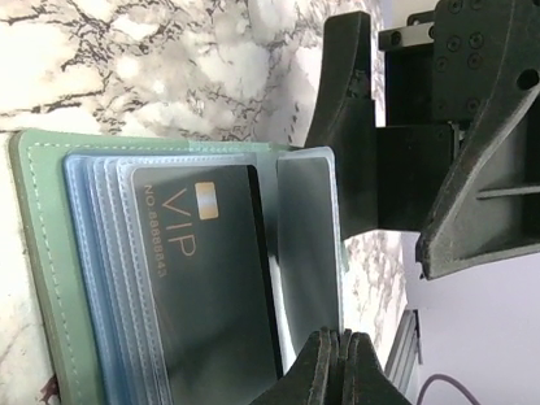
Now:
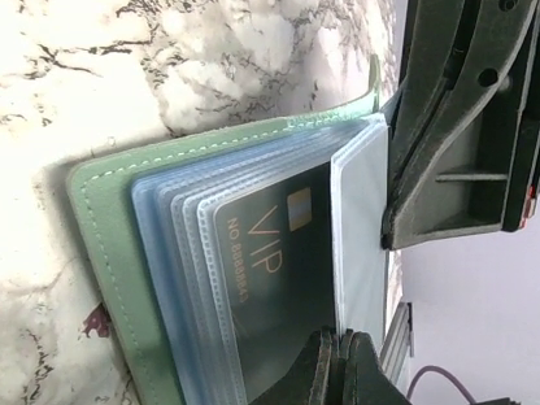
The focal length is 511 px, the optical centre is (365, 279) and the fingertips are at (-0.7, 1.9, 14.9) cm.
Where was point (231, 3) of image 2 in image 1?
[195, 37]
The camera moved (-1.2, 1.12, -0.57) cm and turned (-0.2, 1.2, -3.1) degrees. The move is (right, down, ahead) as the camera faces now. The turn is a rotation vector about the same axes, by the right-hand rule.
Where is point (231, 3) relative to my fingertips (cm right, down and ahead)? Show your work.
Same point in image 1: (195, 37)
Lens distortion: small
With the camera's turn undone = (195, 37) rotated by (0.2, -1.2, 3.1) degrees = (196, 24)
Disparity in x = 196 - 231 = -35 px
Pixels from centre = 196 - 365 = -169 px
Depth = (focal length × move right - pixels from centre × move ahead) / disparity = (511 × (-1.2) - (-169) × (-0.57)) / (-35) = (-613.2 - 96.33) / (-35) = -709.53 / (-35) = 20.3 cm
Right of the camera ≈ -5.4 cm
Down from the camera ≈ -11.1 cm
From the fingertips = (right, down, depth) - fingertips = (-5.4, -11.1, 20.3) - (-0.7, 1.9, 14.9) = (-4.7, -13.0, 5.4) cm
Between the fingers? no
